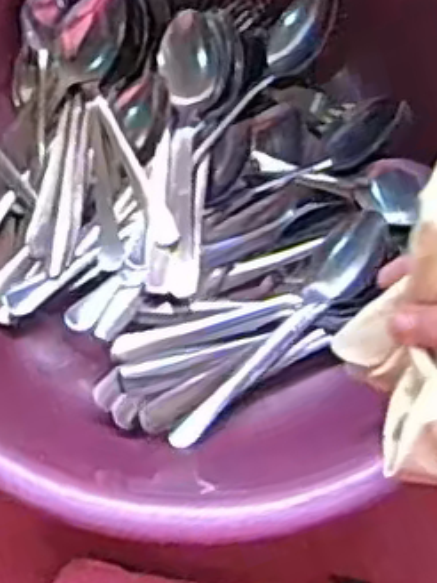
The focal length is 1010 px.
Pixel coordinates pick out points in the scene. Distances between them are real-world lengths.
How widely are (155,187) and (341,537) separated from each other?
9.28 inches

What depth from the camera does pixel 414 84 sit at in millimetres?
597

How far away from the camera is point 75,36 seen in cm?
59.7

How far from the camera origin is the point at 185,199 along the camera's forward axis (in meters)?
0.622

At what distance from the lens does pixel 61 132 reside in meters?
0.623

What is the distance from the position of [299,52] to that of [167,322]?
0.604ft

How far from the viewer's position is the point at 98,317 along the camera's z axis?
58.6 cm

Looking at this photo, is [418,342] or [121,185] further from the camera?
[121,185]

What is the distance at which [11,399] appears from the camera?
1.932 feet

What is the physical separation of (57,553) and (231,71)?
311 mm

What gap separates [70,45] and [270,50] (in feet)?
0.407

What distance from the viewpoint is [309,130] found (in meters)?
0.648

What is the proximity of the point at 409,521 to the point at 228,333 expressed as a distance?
15.3 centimetres

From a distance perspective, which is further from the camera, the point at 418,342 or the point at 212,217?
the point at 212,217

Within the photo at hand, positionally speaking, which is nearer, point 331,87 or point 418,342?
point 418,342

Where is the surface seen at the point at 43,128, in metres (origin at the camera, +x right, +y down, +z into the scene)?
(-0.111, -0.103, 0.633)

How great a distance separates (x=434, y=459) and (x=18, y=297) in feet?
0.877

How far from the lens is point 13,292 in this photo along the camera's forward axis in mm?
601

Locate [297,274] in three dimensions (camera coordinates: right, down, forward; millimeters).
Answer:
(48, -11, 623)

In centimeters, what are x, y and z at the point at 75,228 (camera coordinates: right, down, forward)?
(-8.7, -3.8, 61.1)

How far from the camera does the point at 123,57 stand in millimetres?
641
